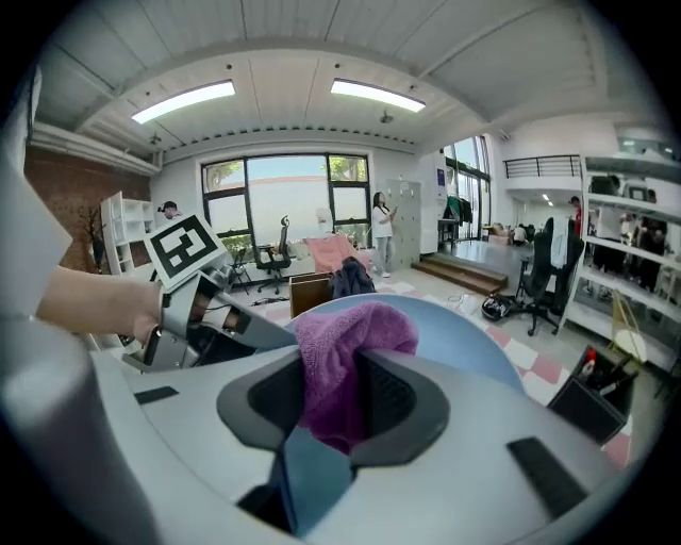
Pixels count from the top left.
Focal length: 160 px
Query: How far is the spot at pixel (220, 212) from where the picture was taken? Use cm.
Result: 272.2 centimeters.
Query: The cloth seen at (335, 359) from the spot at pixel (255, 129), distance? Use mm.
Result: roughly 3596 millimeters
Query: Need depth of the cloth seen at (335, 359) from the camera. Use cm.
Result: It's about 8.2 centimeters away.
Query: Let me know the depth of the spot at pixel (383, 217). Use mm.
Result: The spot at pixel (383, 217) sits about 2695 millimeters away.
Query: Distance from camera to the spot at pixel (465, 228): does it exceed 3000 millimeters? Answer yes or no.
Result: Yes.
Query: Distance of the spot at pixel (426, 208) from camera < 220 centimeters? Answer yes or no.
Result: No.
